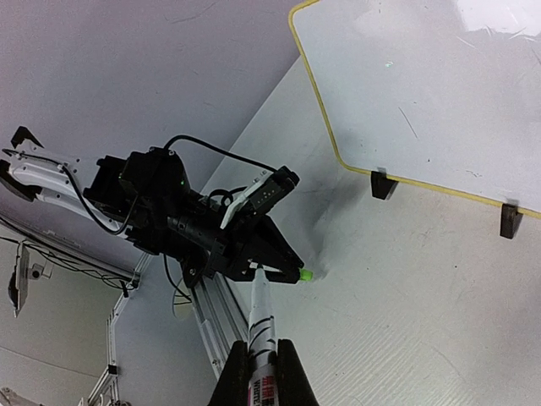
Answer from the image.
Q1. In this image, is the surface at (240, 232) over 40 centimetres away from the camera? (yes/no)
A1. No

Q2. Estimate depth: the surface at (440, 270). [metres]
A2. About 0.245 metres from the camera.

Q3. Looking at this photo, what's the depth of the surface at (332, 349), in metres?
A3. It's about 0.294 metres away.

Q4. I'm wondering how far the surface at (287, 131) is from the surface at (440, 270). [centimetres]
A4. ~39.9 centimetres

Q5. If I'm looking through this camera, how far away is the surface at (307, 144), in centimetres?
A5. I'd say 49.7 centimetres.

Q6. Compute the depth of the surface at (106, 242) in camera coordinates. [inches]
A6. Roughly 28.5 inches from the viewpoint.

